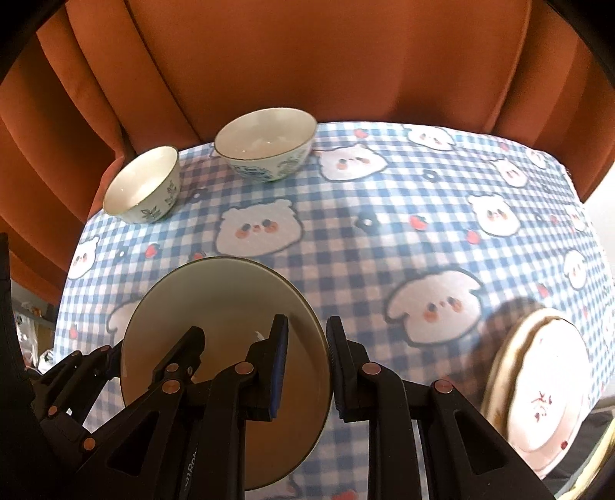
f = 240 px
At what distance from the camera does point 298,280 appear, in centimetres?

23.6cm

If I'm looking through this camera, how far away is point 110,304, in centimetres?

23.4cm

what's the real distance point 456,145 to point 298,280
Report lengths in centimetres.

38.8cm

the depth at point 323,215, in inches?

10.7in

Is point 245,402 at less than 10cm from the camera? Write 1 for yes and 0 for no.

1

